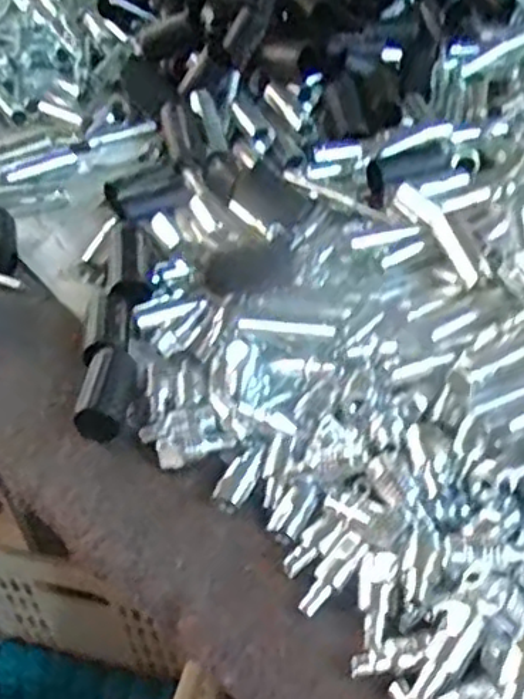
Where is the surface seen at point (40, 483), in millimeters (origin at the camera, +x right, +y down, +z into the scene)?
(-151, 92, 530)

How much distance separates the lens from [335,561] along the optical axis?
44.6 centimetres

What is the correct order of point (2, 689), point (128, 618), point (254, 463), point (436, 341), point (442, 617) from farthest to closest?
point (2, 689), point (128, 618), point (436, 341), point (254, 463), point (442, 617)

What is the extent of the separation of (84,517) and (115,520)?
22 millimetres

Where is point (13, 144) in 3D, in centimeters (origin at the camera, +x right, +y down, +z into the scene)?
(-25.0, -19.9, 84.6)

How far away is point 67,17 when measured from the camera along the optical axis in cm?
104.0

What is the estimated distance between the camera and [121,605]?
2.699 ft

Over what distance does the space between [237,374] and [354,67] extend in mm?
463

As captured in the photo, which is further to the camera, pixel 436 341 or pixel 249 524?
pixel 436 341

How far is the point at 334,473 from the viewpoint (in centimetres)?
48.3

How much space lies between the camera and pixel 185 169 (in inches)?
31.88

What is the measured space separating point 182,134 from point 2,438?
0.40m

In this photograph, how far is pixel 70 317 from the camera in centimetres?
66.7

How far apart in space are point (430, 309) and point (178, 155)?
1.137ft

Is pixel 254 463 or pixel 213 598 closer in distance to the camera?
pixel 213 598

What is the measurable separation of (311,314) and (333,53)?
40.3 centimetres

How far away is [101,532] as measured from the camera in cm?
49.0

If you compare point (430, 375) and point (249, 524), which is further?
point (430, 375)

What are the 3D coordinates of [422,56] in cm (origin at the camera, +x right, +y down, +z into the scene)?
(17.0, -30.2, 92.3)

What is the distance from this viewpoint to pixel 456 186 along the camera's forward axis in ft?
2.35

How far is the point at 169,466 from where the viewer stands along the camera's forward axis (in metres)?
0.52

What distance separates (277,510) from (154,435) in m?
0.10

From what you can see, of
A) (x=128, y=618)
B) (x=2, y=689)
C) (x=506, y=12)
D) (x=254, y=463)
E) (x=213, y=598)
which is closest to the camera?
(x=213, y=598)
